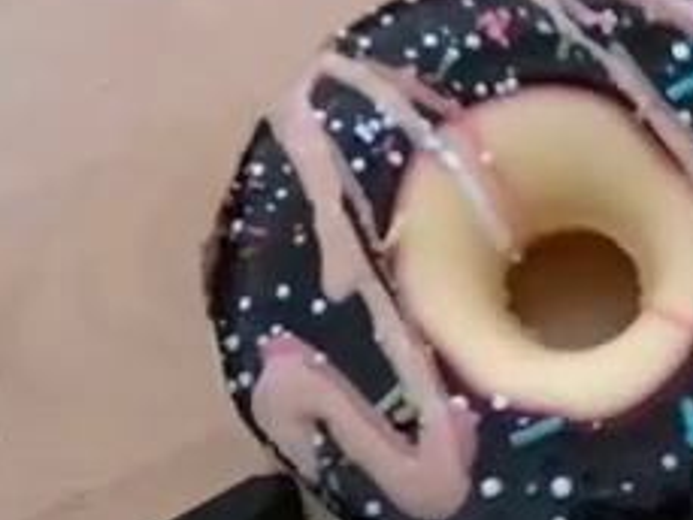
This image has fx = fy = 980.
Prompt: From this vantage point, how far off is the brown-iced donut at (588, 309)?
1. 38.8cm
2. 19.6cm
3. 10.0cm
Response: 3.

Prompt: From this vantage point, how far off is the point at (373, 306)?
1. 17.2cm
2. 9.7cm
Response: 2.

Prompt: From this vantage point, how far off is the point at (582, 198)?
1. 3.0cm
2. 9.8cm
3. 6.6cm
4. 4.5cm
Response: 2.

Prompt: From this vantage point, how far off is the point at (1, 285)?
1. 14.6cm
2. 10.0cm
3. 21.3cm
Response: 1.

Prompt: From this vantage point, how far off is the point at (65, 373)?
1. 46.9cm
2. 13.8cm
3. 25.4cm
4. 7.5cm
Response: 2.

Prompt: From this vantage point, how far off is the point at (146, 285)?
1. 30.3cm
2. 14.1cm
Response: 2.

